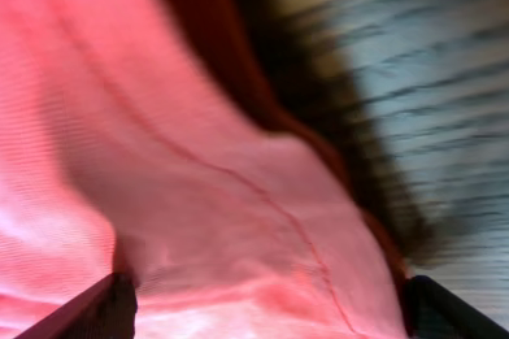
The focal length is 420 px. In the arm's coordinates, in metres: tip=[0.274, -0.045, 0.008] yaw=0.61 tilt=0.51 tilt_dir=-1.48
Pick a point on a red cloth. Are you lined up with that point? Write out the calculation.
Red cloth: pixel (52, 130)
Spot straight below the gripper: (273, 270)
Error right in the image ≈ -0.044 m
Error up in the image ≈ 0.035 m
Image right, in the arm's axes = (cos(yaw), sin(yaw)) = (cos(0.61), sin(0.61)) = (0.820, 0.573)
Image up, in the arm's axes = (-sin(yaw), cos(yaw)) = (-0.573, 0.820)
Move = error right × image right + error up × image up = -0.044 × (0.820, 0.573) + 0.035 × (-0.573, 0.820) = (-0.056, 0.003) m
Goal = tip + move = (0.274, -0.045) + (-0.056, 0.003) = (0.218, -0.042) m
Length of the move = √((-0.056)² + 0.003²) = 0.056 m
Lined up (within 0.02 m)? 0.056 ≥ 0.02, so no
